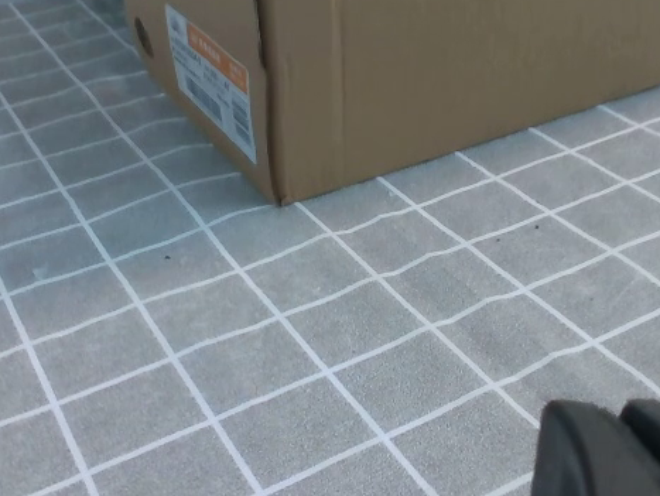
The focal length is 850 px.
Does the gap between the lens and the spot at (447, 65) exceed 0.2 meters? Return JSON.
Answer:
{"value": true}
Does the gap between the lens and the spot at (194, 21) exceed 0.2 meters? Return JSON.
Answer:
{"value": true}
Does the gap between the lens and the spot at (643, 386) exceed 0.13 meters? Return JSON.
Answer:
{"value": true}
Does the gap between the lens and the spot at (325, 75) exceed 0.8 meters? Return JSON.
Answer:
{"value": false}
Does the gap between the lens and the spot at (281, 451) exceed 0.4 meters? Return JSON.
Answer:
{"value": false}
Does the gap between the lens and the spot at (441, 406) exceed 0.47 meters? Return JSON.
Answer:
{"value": false}
